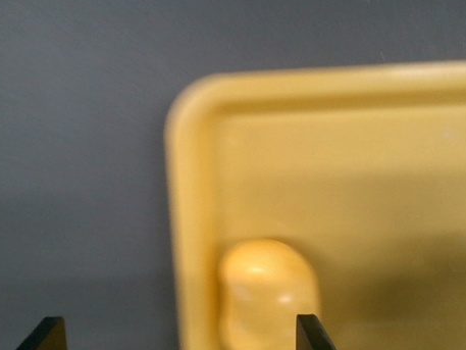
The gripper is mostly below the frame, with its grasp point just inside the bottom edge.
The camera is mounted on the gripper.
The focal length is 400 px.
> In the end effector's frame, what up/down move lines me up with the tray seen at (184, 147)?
Shift 8.2 cm up.
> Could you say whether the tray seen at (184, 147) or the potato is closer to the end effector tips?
Closer one's the potato.
